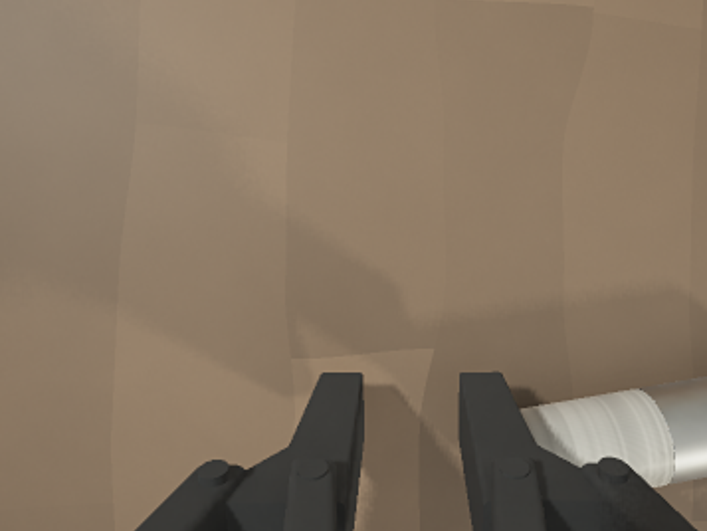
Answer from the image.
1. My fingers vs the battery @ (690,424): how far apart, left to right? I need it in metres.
right 0.059 m
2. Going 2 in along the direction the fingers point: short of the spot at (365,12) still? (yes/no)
no
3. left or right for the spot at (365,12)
left
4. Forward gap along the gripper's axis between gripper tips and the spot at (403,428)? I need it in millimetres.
8 mm
